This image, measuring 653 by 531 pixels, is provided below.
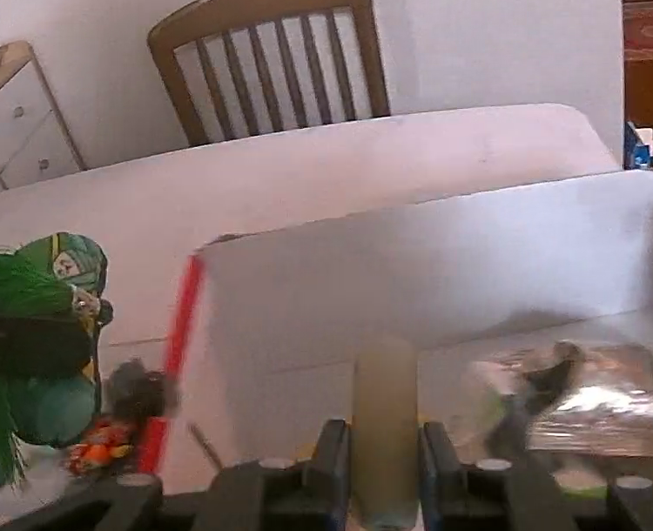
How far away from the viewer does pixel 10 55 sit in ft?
4.14

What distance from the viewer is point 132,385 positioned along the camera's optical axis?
0.42m

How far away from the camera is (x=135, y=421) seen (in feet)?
1.32

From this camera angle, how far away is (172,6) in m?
1.24

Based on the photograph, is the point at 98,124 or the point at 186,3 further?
the point at 98,124

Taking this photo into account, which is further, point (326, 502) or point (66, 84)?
point (66, 84)

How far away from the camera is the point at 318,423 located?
0.38 m

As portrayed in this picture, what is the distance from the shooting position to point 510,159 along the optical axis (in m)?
0.56

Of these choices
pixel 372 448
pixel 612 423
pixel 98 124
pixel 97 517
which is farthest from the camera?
pixel 98 124

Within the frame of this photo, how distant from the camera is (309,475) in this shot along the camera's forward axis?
0.10 m

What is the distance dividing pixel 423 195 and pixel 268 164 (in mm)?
181

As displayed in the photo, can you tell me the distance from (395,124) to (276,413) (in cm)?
36.7

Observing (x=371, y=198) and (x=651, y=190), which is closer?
(x=651, y=190)

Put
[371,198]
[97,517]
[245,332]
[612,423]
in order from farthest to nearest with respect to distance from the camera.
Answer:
[371,198] → [245,332] → [612,423] → [97,517]

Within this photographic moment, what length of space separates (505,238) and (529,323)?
0.07 metres

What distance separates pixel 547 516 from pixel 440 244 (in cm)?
28.8

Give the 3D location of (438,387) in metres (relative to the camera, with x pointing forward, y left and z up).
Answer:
(0.380, -0.066, -0.073)

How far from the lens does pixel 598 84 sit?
4.247ft

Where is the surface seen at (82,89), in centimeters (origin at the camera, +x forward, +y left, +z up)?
(135.9, 55.3, 39.5)

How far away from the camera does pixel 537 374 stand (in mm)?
308

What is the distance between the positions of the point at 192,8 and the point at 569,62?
2.556 ft

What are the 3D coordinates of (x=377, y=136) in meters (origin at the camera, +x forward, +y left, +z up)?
(0.647, -0.050, 0.130)

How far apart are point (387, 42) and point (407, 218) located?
1021 millimetres
